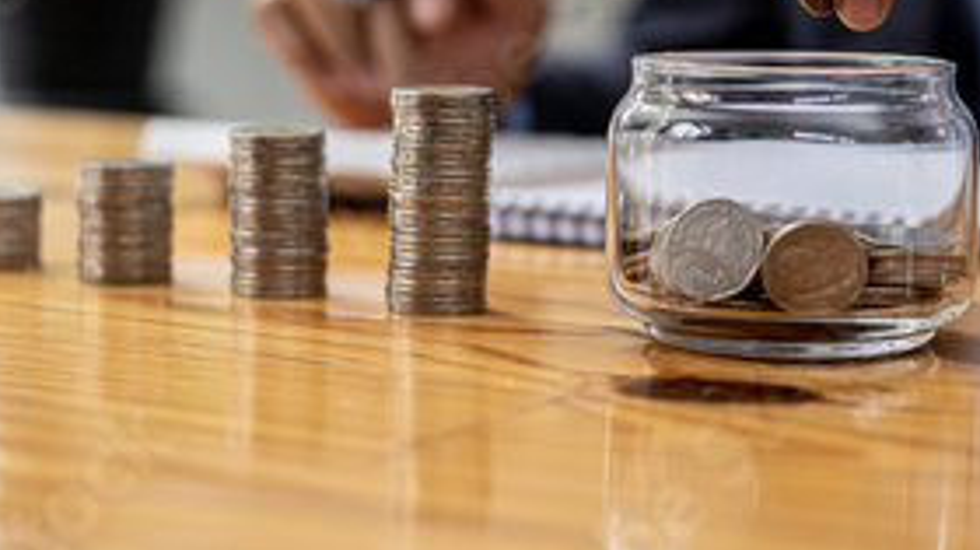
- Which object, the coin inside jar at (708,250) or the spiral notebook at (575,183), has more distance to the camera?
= spiral notebook
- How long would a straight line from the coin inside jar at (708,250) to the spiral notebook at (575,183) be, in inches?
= 9.0
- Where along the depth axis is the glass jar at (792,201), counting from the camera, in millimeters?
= 615
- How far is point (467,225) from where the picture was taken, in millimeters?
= 638
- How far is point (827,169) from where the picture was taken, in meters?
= 0.607
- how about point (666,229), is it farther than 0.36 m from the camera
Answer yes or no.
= yes
